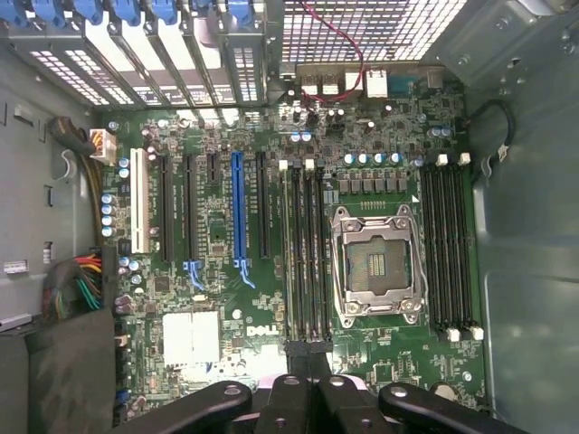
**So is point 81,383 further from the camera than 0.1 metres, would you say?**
yes

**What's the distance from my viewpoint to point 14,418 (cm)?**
17.1 centimetres from the camera.

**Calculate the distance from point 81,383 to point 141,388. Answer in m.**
About 0.076 metres apart.

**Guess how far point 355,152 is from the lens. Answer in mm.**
Approximately 312 millimetres.

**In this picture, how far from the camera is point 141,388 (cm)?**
29.0 centimetres.

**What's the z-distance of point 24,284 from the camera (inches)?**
It's 8.4 inches away.

